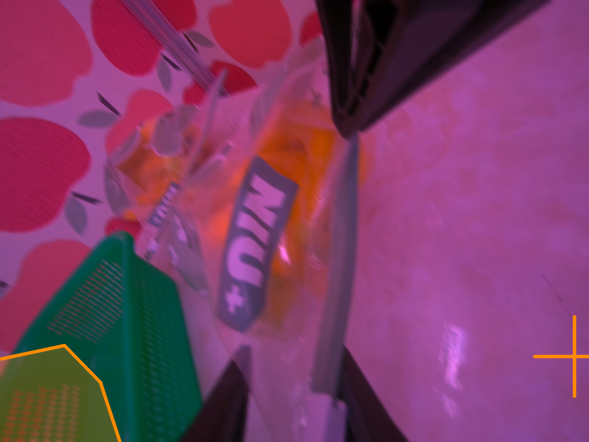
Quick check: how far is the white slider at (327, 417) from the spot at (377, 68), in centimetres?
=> 8.5
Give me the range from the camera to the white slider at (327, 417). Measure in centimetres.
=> 6.1
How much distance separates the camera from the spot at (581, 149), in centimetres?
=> 17.9
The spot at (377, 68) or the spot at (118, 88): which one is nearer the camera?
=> spot at (377, 68)
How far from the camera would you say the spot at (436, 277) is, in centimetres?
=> 19.7
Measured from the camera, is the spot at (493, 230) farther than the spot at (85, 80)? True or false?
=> false
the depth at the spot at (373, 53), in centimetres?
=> 6.7
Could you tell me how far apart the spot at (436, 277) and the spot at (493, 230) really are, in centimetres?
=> 5.3
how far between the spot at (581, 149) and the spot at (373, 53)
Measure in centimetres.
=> 21.9
